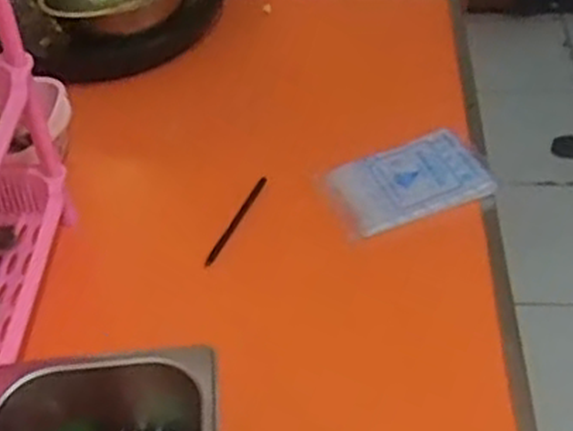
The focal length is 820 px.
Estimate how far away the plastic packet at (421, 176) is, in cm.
88.9
